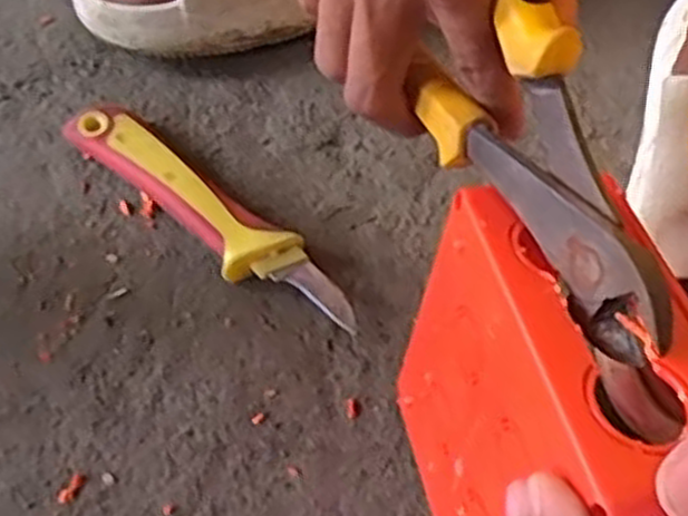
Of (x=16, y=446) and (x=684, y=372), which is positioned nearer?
(x=684, y=372)

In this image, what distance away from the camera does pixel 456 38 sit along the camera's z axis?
275 mm

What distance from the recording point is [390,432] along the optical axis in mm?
376

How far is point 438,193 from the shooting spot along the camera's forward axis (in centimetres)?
43.5

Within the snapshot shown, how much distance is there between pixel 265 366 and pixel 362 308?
0.051 metres

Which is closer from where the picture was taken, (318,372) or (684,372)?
(684,372)

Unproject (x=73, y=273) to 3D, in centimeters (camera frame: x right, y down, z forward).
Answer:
(-12.2, 0.7, 40.8)

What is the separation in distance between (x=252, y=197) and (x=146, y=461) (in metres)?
0.132

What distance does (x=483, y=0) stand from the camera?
10.47 inches

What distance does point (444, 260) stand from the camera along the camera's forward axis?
30.3cm

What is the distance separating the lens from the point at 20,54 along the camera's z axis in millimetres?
470

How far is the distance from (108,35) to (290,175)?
116mm

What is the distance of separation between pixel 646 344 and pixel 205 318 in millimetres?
208

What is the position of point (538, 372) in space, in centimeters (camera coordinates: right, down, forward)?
(5.4, 3.2, 24.5)

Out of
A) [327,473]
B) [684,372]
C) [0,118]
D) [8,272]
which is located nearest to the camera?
[684,372]

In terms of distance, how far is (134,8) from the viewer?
0.431 metres

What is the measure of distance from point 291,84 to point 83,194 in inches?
4.67

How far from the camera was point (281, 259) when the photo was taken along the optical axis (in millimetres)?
398

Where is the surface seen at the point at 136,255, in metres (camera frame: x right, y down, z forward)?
(-0.096, -0.002, 0.415)

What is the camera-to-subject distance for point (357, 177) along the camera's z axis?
17.29 inches

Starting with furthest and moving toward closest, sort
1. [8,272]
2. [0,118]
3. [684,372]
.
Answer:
[0,118] → [8,272] → [684,372]

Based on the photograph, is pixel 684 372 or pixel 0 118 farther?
pixel 0 118
